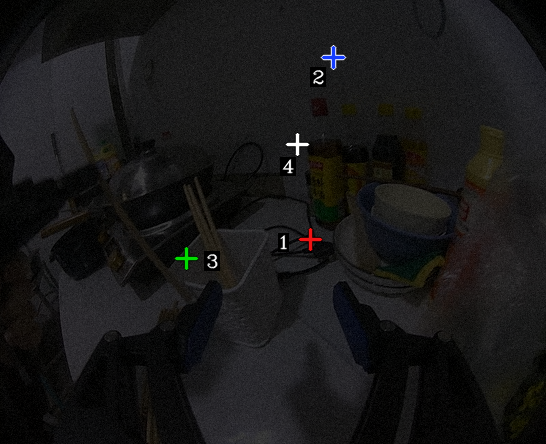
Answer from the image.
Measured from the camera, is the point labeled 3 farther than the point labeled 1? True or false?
False
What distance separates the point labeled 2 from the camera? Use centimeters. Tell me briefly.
It's roughly 32.7 centimetres from the lens.
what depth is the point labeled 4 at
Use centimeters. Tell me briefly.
About 50.5 centimetres from the camera.
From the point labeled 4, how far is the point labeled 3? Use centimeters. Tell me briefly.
Around 40.0 centimetres, point to point.
